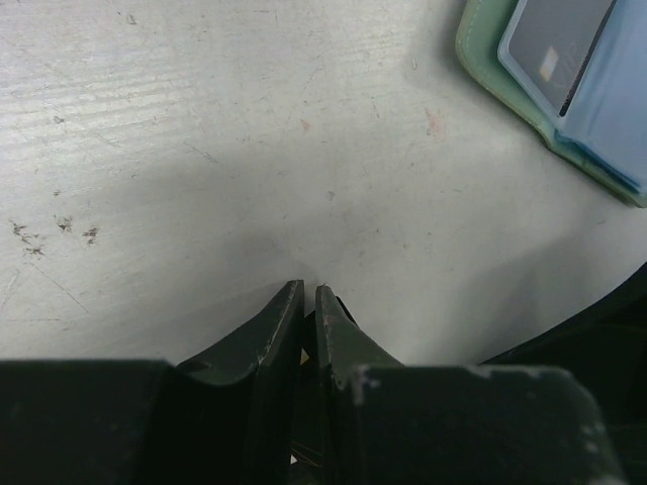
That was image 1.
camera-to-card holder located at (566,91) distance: 17 cm
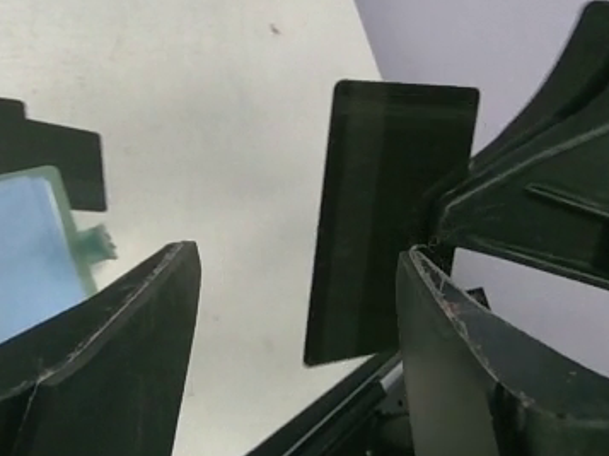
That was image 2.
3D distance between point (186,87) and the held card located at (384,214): 35 cm
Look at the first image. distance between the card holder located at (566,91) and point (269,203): 13 cm
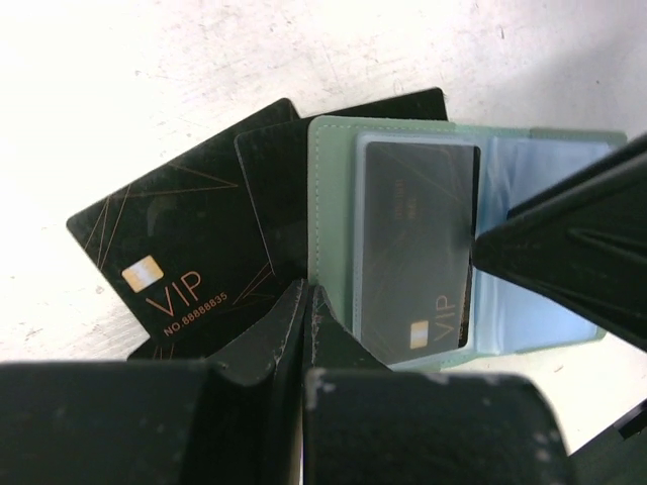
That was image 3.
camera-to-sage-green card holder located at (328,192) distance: 15 cm
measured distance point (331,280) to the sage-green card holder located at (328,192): 3 cm
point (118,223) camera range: 13 cm
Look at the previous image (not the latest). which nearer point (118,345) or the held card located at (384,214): point (118,345)
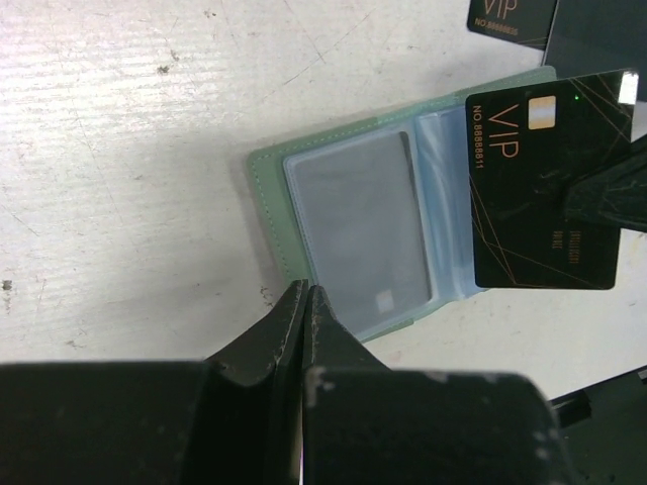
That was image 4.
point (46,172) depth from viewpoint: 14 cm
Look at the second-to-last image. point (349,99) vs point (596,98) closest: point (349,99)
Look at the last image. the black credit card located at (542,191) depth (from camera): 15 cm
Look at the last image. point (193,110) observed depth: 15 cm
